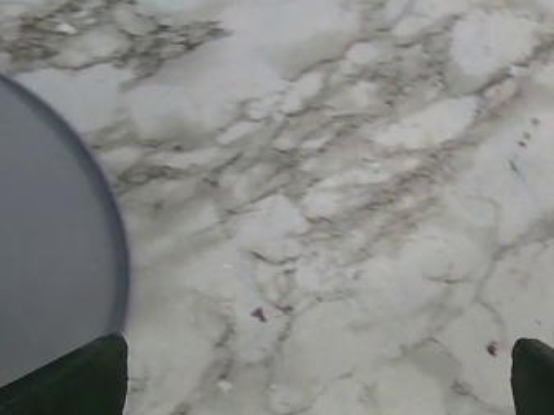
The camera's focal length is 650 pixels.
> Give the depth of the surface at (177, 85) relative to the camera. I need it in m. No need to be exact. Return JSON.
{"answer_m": 0.40}
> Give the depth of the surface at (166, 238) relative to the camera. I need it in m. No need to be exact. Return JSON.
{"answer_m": 0.38}
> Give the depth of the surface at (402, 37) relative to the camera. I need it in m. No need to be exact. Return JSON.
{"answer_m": 0.42}
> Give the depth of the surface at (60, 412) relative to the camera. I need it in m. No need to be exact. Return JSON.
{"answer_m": 0.12}
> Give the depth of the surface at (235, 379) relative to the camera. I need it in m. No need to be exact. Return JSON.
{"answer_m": 0.38}
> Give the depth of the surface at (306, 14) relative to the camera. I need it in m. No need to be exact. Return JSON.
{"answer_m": 0.42}
